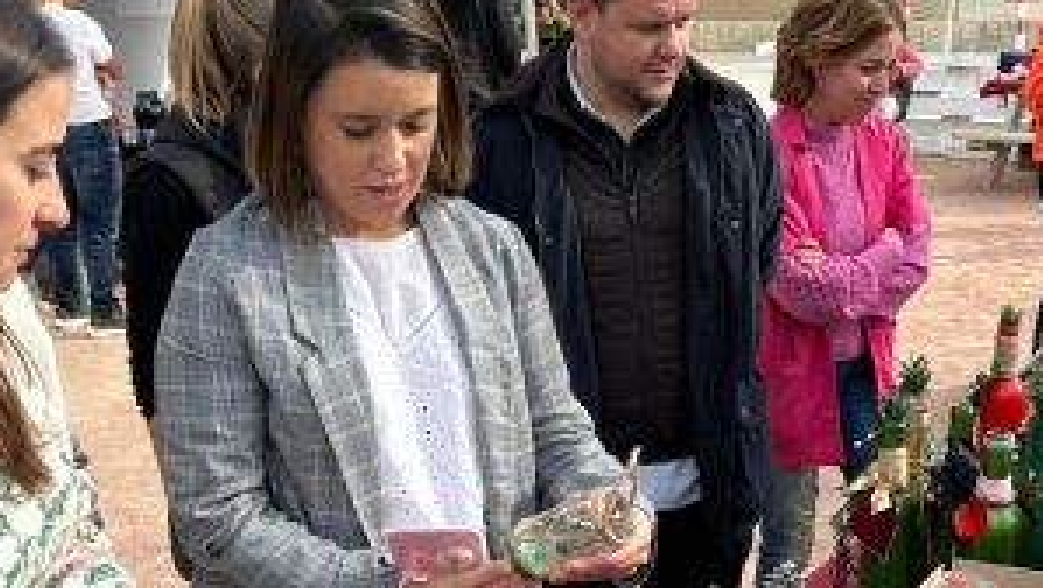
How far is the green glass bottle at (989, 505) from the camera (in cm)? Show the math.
Opposite edges: (990, 431), (990, 564)
Real span ≈ 23.0 cm
Apparent span = 564 - 431 = 133 px
Focal length ≈ 1440 px
Depth = focal length · real span / apparent span = 1440 · 23.0 / 133 = 249.0 cm
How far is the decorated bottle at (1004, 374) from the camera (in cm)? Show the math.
Opposite edges: (1009, 306), (1002, 430)
Real span ≈ 24.0 cm
Apparent span = √((1009 - 1002)² + (430 - 306)²) = 124 px
Depth = focal length · real span / apparent span = 1440 · 24.0 / 124 = 278.7 cm
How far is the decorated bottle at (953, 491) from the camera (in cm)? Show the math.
Opposite edges: (974, 407), (928, 551)
Real span ≈ 27.4 cm
Apparent span = √((974 - 928)² + (551 - 407)²) = 151 px
Depth = focal length · real span / apparent span = 1440 · 27.4 / 151 = 261.3 cm
